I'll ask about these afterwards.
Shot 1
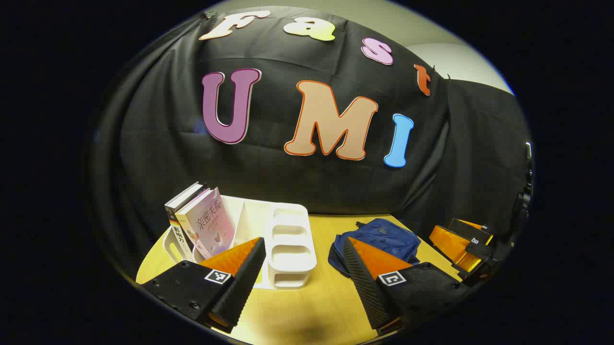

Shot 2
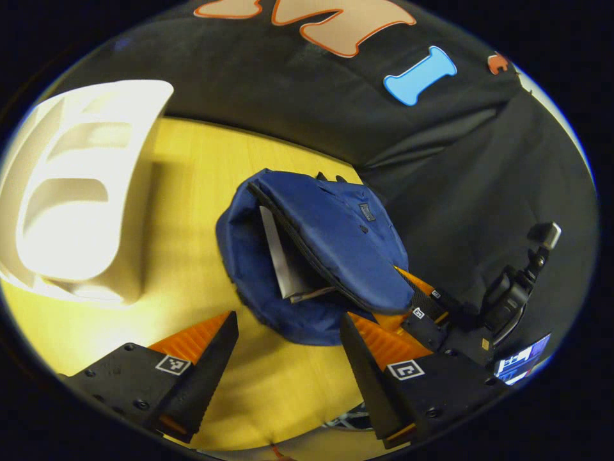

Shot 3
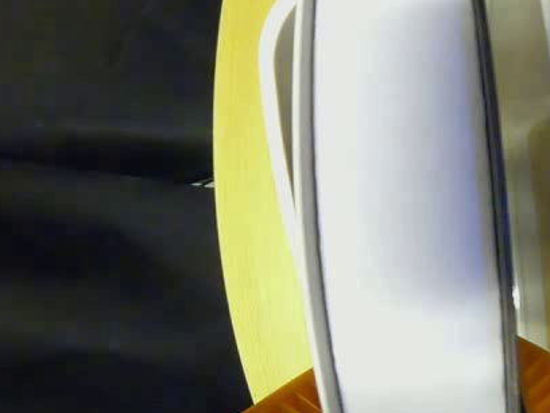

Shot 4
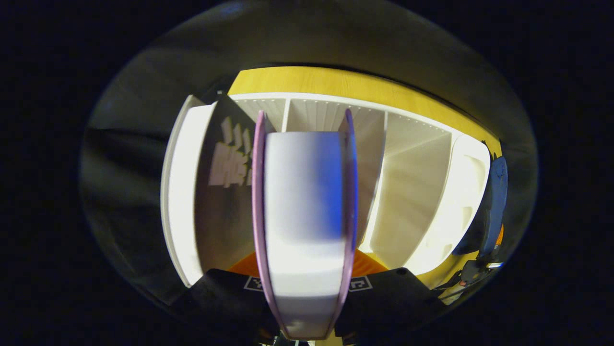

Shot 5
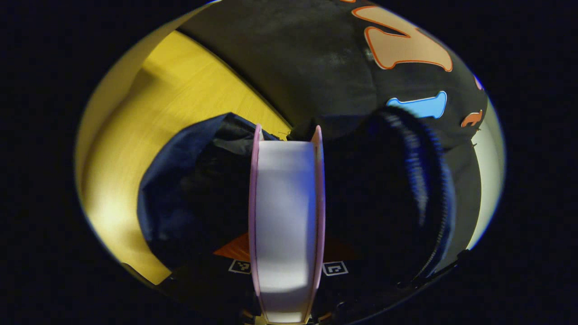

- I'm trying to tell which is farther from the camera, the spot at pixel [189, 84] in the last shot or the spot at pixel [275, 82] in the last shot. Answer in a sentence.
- Comparing the spot at pixel [275, 82] in the last shot and the spot at pixel [189, 84] in the last shot, the more distant object is the spot at pixel [275, 82] in the last shot.
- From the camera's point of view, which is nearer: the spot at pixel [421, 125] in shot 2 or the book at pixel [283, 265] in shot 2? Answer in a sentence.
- The nearer to the camera, of the spot at pixel [421, 125] in shot 2 and the book at pixel [283, 265] in shot 2, is the book at pixel [283, 265] in shot 2.
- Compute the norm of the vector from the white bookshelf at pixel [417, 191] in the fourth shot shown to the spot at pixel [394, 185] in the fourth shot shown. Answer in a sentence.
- From the white bookshelf at pixel [417, 191] in the fourth shot shown to the spot at pixel [394, 185] in the fourth shot shown it is 6.6 cm.
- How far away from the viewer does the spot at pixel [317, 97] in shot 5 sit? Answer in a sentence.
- The camera is separated from the spot at pixel [317, 97] in shot 5 by 32.6 cm.
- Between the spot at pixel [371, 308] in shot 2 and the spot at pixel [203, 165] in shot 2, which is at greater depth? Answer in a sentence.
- From the camera's viewpoint, the farther of the spot at pixel [371, 308] in shot 2 and the spot at pixel [203, 165] in shot 2 is the spot at pixel [203, 165] in shot 2.
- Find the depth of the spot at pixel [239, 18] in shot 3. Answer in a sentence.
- The z-distance from the camera to the spot at pixel [239, 18] in shot 3 is 32.4 cm.
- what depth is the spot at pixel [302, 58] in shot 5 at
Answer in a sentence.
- The distance between the lens and the spot at pixel [302, 58] in shot 5 is 21.9 cm.
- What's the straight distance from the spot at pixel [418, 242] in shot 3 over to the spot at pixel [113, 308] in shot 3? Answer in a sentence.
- A string stretched from the spot at pixel [418, 242] in shot 3 to the spot at pixel [113, 308] in shot 3 would measure 55.4 cm.
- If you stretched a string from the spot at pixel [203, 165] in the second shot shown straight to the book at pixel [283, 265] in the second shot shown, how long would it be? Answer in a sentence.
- As the crow flies, the spot at pixel [203, 165] in the second shot shown to the book at pixel [283, 265] in the second shot shown is 25.8 cm.
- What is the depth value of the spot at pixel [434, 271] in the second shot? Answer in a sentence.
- The camera sees the spot at pixel [434, 271] in the second shot at a depth of 63.5 cm.
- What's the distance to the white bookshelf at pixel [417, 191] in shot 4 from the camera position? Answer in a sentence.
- The camera sees the white bookshelf at pixel [417, 191] in shot 4 at a depth of 17.4 cm.
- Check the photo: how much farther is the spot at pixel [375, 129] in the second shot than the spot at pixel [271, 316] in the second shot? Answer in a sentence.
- The camera's distance to the spot at pixel [375, 129] in the second shot is greater than its distance to the spot at pixel [271, 316] in the second shot by 26.4 cm.
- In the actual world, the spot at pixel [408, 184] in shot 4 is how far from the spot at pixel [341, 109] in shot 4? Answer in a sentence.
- Between the spot at pixel [408, 184] in shot 4 and the spot at pixel [341, 109] in shot 4, the distance is 16.1 cm.
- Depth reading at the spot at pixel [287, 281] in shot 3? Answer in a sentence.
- In camera coordinates, the spot at pixel [287, 281] in shot 3 has a depth of 32.3 cm.
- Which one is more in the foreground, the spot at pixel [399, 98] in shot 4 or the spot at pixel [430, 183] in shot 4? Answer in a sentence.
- Of the spot at pixel [399, 98] in shot 4 and the spot at pixel [430, 183] in shot 4, the shallower in depth is the spot at pixel [430, 183] in shot 4.
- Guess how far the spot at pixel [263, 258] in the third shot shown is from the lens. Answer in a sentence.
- In camera coordinates, the spot at pixel [263, 258] in the third shot shown has a depth of 33.1 cm.
